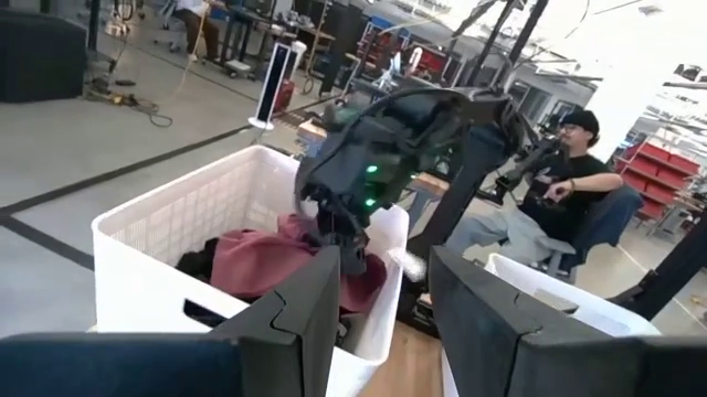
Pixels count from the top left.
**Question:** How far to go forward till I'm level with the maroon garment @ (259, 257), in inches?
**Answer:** About 12 inches

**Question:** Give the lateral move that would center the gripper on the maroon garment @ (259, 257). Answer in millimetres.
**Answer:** 134 millimetres to the left

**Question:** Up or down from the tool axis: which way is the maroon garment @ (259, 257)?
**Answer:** Down

